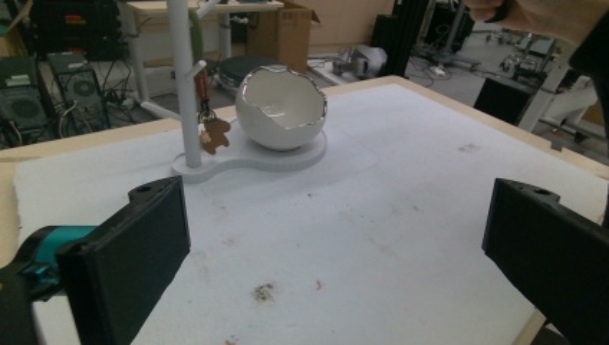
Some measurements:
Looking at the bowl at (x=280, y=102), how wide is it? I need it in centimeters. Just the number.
12.9

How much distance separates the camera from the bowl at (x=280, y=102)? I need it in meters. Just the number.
0.508

